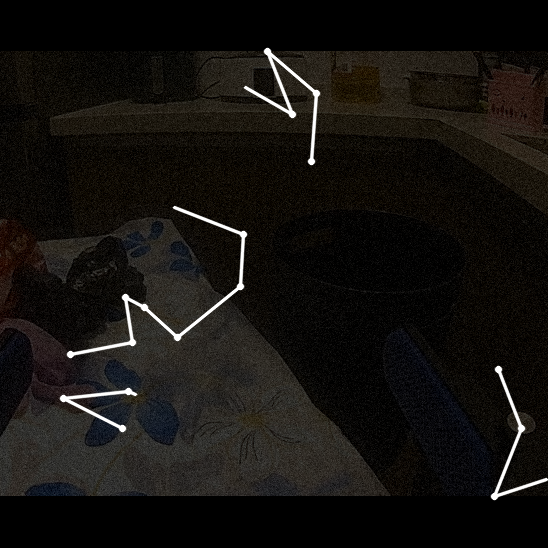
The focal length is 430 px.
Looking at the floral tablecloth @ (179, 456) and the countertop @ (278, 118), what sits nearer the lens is the floral tablecloth.
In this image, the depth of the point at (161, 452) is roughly 30.2 centimetres.
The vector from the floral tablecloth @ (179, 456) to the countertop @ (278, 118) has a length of 81.0 centimetres.
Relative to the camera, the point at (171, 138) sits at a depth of 98.8 centimetres.
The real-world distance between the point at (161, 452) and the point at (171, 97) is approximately 114.9 centimetres.
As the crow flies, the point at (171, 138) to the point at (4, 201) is 47.8 centimetres.
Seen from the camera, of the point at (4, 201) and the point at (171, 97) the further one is the point at (171, 97).
